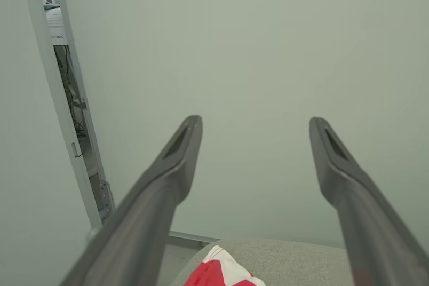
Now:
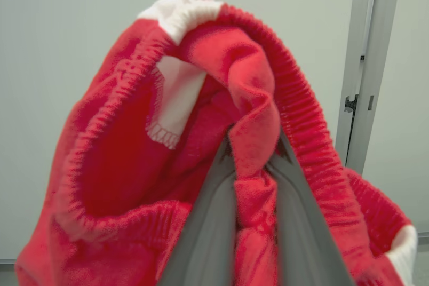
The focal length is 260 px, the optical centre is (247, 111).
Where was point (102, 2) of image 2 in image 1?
[256, 19]
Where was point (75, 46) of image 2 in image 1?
[230, 52]
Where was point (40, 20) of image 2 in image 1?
[209, 32]
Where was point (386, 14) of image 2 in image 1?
out of view
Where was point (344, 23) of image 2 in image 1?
out of view
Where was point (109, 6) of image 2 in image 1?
[261, 21]
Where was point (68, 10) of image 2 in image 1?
[230, 25]
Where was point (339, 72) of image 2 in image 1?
out of view
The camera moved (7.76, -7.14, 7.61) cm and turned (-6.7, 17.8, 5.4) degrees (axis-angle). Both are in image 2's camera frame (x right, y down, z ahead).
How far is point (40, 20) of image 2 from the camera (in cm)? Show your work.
Same point in image 1: (209, 32)
Lens distortion: too large to triangulate
Depth ~ 43.8 cm
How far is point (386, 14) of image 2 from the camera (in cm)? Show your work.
Same point in image 1: out of view, so can't triangulate
Depth ~ 46.8 cm
